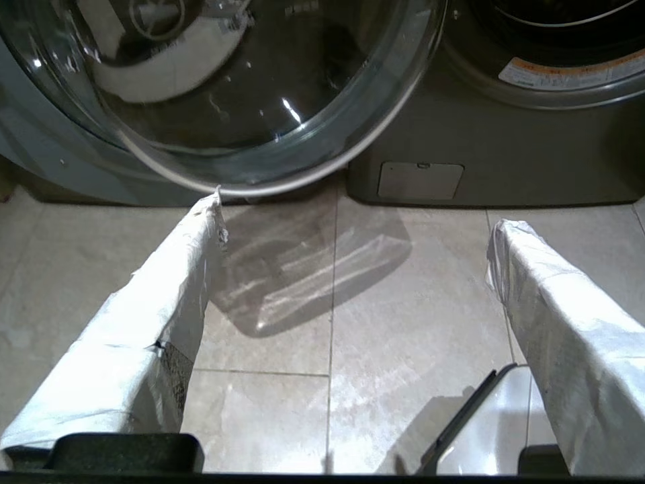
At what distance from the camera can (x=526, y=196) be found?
37.83 inches

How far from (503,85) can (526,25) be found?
103 millimetres

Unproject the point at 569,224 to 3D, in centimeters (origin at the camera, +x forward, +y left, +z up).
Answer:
(98.5, -55.2, 3.8)

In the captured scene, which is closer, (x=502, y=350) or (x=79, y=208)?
(x=502, y=350)

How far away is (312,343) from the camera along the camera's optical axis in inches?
33.19

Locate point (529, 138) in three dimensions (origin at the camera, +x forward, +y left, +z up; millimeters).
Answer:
(820, -384, 192)

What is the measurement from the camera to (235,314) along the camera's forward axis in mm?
875

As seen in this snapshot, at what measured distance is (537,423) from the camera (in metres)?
0.528

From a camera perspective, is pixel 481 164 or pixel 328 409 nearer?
pixel 328 409

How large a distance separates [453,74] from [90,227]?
822 millimetres

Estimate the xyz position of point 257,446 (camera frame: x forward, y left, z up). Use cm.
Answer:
(74.6, 11.3, -35.2)

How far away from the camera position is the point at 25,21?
0.353 m

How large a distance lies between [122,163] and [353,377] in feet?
1.784

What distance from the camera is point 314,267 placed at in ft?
3.057

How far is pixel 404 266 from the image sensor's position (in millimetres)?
931

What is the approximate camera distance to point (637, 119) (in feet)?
2.598

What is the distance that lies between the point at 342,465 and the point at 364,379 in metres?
0.151

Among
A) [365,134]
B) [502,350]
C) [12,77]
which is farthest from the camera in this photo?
[502,350]

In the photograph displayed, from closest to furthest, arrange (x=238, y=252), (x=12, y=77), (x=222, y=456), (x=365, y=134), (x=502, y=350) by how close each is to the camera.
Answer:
(x=12, y=77), (x=365, y=134), (x=222, y=456), (x=502, y=350), (x=238, y=252)

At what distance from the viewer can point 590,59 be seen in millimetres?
727

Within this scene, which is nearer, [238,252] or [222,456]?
[222,456]

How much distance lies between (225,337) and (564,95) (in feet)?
2.469

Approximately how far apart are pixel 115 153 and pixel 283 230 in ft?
1.716
